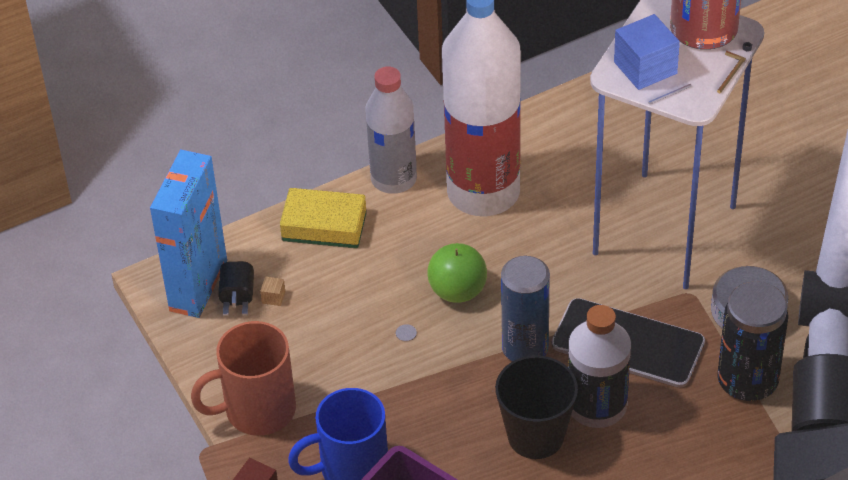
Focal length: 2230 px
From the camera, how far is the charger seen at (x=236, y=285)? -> I'd say 2.54 m.
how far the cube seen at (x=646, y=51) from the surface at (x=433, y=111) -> About 1.38 m.
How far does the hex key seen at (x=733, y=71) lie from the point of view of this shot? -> It's roughly 2.37 m from the lens.
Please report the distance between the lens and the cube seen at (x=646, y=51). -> Around 2.33 m.
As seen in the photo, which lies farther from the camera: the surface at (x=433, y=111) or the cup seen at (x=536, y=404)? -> The farther one is the surface at (x=433, y=111).
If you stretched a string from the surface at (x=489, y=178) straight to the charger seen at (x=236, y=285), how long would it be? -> 0.32 m or so.
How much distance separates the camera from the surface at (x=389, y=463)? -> Looks like 2.33 m.
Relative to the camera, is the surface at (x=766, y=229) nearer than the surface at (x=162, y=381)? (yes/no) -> yes
